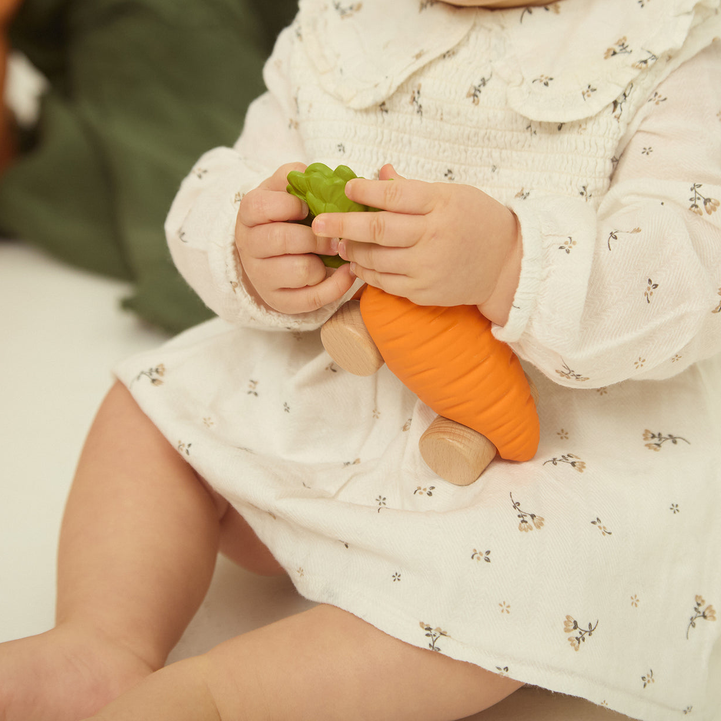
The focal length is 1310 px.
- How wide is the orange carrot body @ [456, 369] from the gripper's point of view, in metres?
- 0.047 m.
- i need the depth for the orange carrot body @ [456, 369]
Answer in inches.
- 23.5 in.
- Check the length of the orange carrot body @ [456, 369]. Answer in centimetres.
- 10.5 cm.
